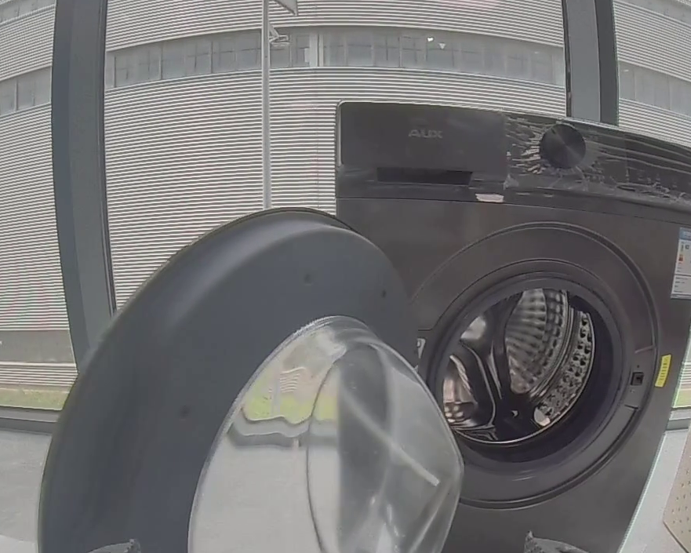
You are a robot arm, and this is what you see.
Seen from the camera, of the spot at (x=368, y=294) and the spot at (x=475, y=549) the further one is the spot at (x=475, y=549).
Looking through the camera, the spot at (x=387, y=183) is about 0.503 meters away.
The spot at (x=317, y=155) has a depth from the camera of 1.141 meters.
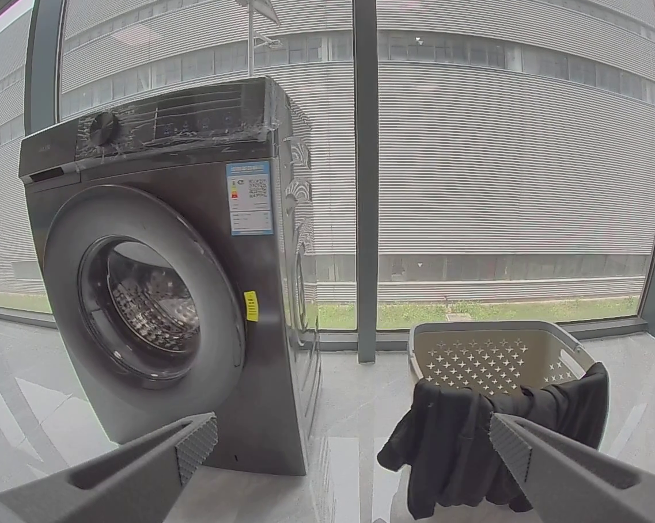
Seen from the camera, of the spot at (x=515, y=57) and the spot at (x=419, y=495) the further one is the spot at (x=515, y=57).
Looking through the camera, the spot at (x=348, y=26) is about 0.890 meters away.
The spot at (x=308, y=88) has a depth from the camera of 0.965 meters.
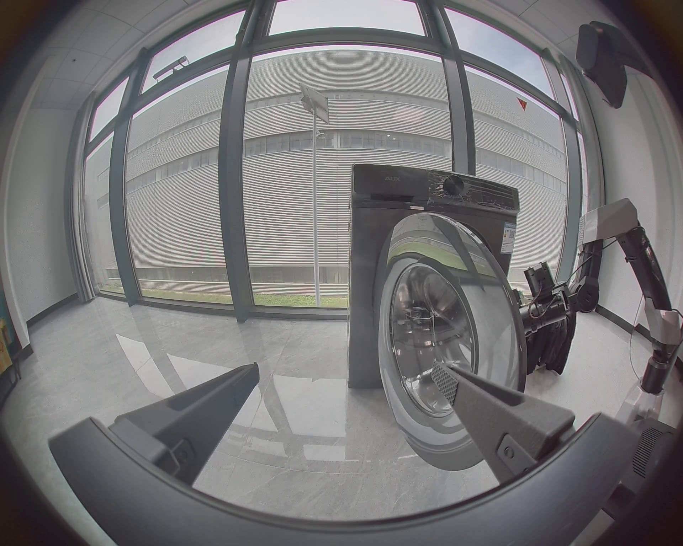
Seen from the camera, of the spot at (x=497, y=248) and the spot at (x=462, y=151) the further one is the spot at (x=462, y=151).
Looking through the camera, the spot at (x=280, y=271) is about 1.239 meters away.
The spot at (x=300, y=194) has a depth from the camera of 1.091 meters.
